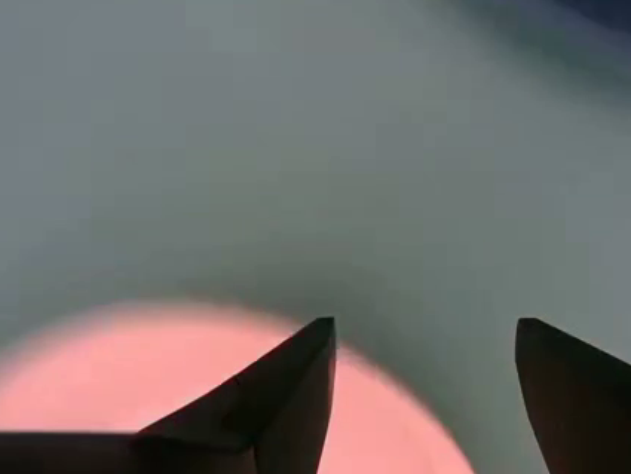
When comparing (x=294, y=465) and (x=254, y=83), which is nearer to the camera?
(x=294, y=465)

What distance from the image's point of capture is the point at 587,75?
0.496 ft

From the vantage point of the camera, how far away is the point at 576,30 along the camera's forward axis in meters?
0.149

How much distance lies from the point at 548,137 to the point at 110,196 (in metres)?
0.148

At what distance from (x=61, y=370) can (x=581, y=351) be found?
6.38 inches

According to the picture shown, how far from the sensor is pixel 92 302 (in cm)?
17.4

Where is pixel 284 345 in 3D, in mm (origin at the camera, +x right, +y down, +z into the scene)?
(-5, 20, 89)

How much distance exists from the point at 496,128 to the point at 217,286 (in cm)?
10.8

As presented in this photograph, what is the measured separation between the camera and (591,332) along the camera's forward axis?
6.18 inches

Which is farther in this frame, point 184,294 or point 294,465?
point 184,294

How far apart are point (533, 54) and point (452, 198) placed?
0.055 meters

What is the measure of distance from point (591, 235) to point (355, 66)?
0.324 ft

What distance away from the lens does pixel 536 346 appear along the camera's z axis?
0.289 ft

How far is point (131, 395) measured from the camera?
16.9cm

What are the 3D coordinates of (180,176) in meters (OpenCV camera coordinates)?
(-0.044, -0.020, 0.169)

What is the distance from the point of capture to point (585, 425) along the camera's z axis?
0.070 meters

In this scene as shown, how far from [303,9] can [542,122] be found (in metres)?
0.087

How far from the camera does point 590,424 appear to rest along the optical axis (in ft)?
0.226

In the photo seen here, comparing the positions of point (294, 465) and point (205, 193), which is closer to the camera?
point (294, 465)

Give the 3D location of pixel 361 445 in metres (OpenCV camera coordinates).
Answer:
(0.016, 0.071, 0.160)

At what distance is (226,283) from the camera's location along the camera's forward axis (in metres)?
0.169
